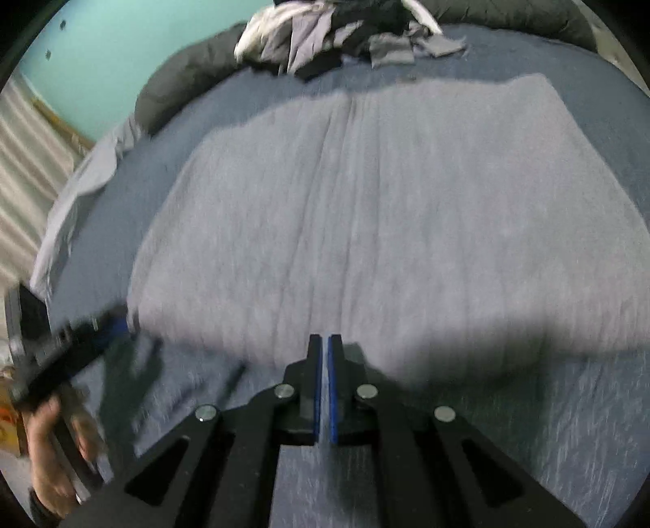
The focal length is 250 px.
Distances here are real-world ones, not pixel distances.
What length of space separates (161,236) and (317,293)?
0.205 m

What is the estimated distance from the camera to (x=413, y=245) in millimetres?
137

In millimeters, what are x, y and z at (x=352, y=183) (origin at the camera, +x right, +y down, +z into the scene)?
(20, -71, 176)

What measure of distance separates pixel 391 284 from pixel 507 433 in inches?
4.26

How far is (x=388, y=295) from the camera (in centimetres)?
13.1

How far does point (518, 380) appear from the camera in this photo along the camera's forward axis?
0.095 metres

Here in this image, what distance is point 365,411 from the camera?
0.235 ft

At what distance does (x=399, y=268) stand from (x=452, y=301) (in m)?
0.035

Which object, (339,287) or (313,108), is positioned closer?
(339,287)

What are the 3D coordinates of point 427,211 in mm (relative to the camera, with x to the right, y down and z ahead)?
(64, -42, 143)

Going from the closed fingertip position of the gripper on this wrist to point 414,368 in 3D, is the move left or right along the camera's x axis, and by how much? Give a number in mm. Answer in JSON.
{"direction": "right", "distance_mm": 43}

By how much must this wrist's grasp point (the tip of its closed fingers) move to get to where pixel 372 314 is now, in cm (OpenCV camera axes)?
(2.4, -1.8, 0.0)

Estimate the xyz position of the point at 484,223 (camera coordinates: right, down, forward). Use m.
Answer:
(0.094, -0.033, 0.124)

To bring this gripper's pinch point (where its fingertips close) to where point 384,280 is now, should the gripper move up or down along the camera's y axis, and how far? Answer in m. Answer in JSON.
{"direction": "up", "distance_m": 0.035}

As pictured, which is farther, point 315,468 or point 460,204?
point 460,204

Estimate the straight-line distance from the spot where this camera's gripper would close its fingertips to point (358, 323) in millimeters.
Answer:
21

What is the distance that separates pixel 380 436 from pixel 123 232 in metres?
0.496

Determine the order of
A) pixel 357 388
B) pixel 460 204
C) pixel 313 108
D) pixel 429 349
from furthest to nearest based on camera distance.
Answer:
pixel 313 108, pixel 460 204, pixel 429 349, pixel 357 388

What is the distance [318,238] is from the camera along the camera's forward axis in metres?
0.164

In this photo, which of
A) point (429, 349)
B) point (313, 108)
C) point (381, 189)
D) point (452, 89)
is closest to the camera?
point (429, 349)

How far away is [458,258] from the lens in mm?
122

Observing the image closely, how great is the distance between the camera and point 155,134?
0.626 meters

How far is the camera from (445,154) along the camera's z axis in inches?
6.28

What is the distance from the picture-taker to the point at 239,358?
158 mm

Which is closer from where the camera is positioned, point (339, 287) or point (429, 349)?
point (429, 349)

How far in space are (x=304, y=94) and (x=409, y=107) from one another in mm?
203

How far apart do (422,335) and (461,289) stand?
1.23 inches
